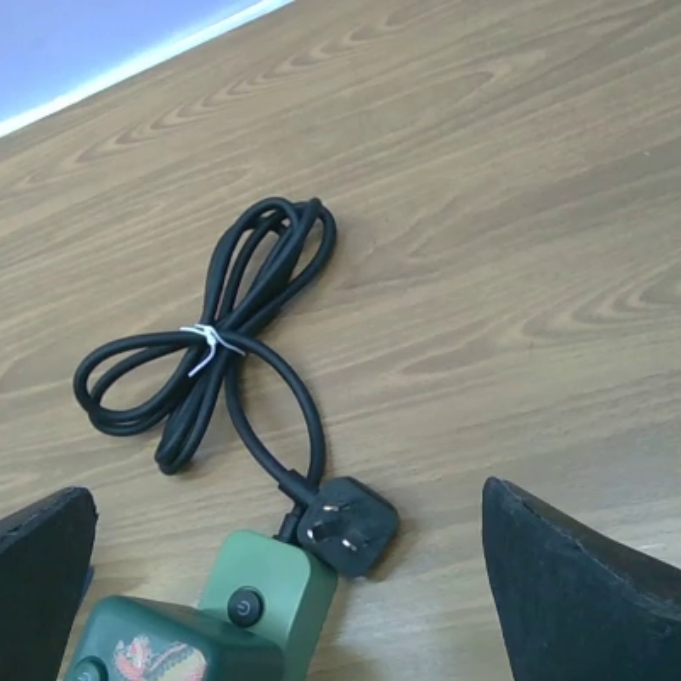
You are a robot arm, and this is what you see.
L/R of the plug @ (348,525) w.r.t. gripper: Right
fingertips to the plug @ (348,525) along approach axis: 2.4 inches
